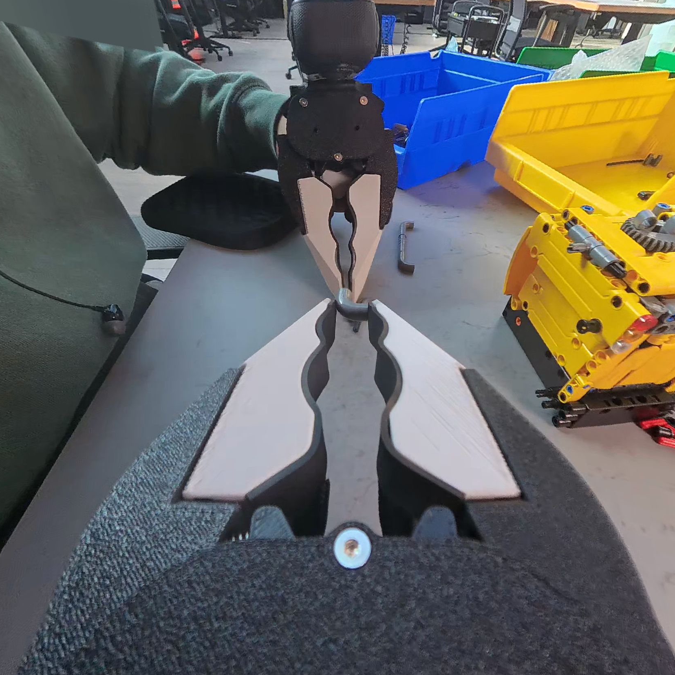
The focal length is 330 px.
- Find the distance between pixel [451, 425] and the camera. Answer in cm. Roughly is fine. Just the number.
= 8
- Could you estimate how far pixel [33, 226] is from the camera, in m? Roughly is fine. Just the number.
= 0.20
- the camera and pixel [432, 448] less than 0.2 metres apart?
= Yes.
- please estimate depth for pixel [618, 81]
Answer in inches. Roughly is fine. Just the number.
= 15
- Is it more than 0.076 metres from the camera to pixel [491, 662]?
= No.
